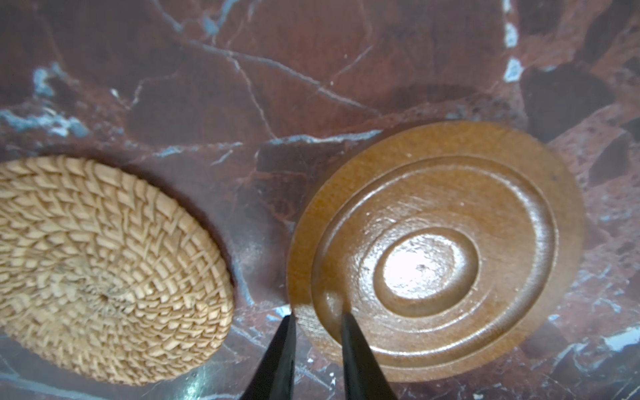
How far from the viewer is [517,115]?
76 mm

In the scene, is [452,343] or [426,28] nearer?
[426,28]

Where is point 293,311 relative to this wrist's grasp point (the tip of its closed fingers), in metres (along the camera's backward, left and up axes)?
(0.004, 0.010, 0.009)

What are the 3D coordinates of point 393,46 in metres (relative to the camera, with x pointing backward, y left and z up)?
(-0.069, -0.023, 0.043)

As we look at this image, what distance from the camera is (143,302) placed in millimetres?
94

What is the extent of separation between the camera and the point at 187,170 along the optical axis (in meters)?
0.081

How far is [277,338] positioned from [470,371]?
11.6 centimetres

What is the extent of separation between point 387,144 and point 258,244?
2.40 inches

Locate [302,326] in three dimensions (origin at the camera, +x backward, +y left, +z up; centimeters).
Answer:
(-9.3, 0.7, -4.9)

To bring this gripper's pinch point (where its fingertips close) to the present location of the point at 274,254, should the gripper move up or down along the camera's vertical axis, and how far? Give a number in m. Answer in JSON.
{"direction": "up", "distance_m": 0.029}

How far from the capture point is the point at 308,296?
8.7cm

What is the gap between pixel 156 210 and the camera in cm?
8.1

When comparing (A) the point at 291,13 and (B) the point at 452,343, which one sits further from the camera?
(B) the point at 452,343

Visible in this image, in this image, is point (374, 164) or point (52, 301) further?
point (52, 301)

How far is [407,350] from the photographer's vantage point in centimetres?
10.2

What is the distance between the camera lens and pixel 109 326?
100mm

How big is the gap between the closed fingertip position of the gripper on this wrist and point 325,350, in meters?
0.012

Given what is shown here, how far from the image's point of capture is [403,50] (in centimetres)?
6.9

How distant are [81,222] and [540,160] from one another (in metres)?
0.156

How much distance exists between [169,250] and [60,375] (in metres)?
0.108

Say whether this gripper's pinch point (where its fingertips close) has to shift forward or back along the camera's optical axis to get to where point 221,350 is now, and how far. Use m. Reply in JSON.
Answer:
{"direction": "forward", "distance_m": 0.019}

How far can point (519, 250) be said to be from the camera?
84 millimetres

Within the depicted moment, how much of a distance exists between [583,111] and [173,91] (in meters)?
0.136

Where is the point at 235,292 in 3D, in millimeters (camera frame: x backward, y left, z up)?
(-100, 37, -39)

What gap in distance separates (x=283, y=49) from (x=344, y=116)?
0.026m
